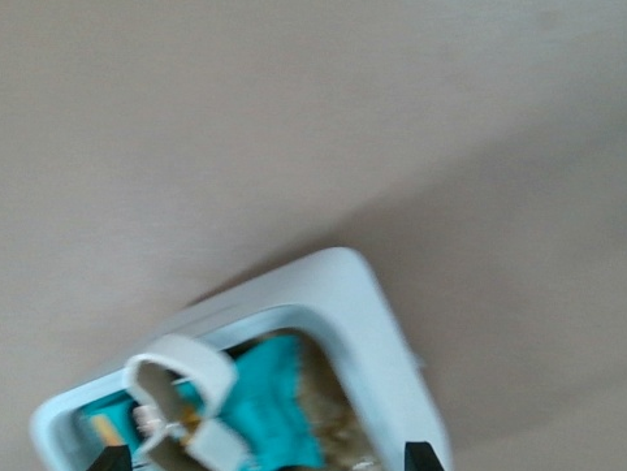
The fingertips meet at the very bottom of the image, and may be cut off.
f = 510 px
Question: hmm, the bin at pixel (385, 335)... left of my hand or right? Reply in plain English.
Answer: The side of the gripper that the bin at pixel (385, 335) is on is the right.

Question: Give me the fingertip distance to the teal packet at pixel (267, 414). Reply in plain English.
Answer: The teal packet at pixel (267, 414) sits 0.042 m from the gripper's fingertips.

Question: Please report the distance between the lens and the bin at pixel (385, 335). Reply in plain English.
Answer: The range from the camera to the bin at pixel (385, 335) is 0.248 m.

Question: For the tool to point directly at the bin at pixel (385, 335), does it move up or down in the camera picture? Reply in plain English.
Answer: For the fingers to point right at the bin at pixel (385, 335), the wrist-cam view says move up.

